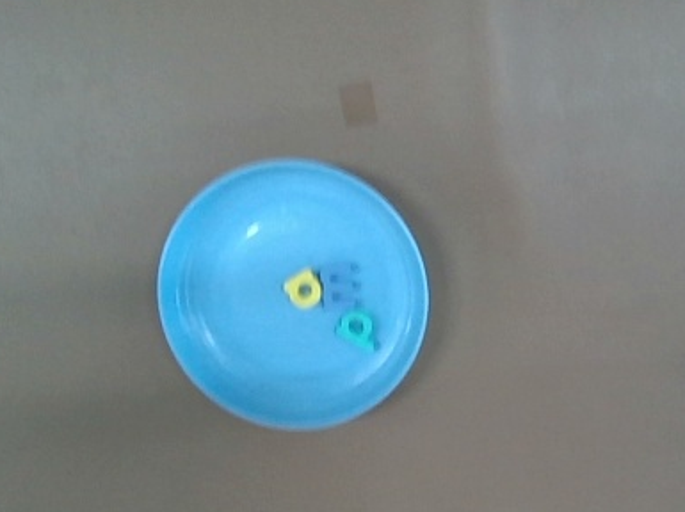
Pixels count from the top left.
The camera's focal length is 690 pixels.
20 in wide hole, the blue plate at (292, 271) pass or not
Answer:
yes
